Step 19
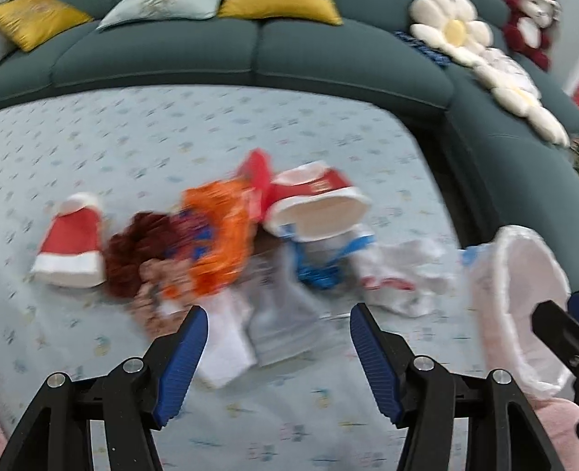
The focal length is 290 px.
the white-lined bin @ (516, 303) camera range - 0.400 meters
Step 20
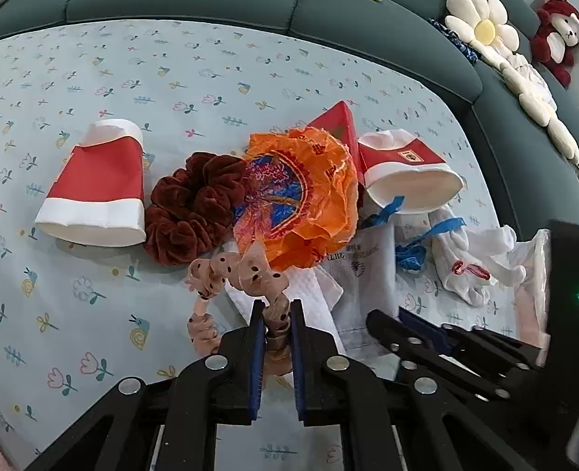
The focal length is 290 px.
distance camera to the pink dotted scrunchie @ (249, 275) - 0.115 meters
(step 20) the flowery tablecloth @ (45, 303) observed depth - 0.138 meters
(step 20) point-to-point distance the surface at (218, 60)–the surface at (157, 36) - 0.111 meters
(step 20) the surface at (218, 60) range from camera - 0.287 meters
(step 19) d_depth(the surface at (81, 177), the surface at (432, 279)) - 0.058 meters
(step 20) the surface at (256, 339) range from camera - 0.092 meters
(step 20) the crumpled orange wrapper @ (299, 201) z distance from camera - 0.186 meters
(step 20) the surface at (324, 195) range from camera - 0.178 meters
